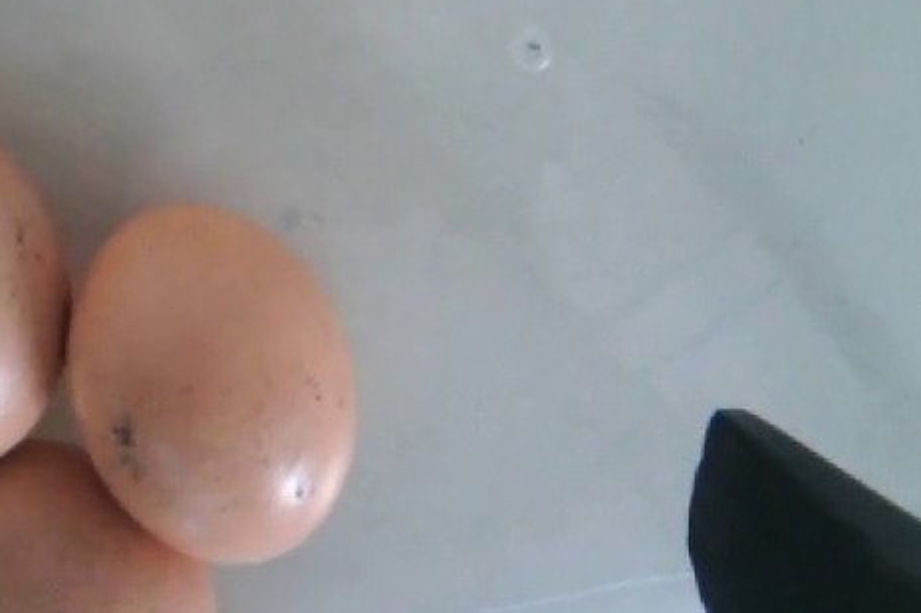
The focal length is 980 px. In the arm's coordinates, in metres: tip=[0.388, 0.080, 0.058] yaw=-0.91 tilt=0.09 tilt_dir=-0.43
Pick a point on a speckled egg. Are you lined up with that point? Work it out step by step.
Speckled egg: at (211, 383)
Spot straight below the gripper: (328, 422)
Gap right in the picture ≈ -0.016 m
Gap up in the picture ≈ 0.006 m
Picture right, in the arm's axes = (cos(yaw), sin(yaw)) = (cos(-0.91), sin(-0.91)) = (0.614, -0.790)
Picture up, in the arm's axes = (-sin(yaw), cos(yaw)) = (0.790, 0.614)
Move = gap right · picture right + gap up · picture up = -0.016 · (0.614, -0.790) + 0.006 · (0.790, 0.614) = (-0.005, 0.016) m
New position = tip + move = (0.388, 0.080) + (-0.005, 0.016) = (0.383, 0.096) m
Length of the move = √((-0.005)² + 0.016²) = 0.017 m
Lined up (within 0.02 m)? 0.017 < 0.02, so yes
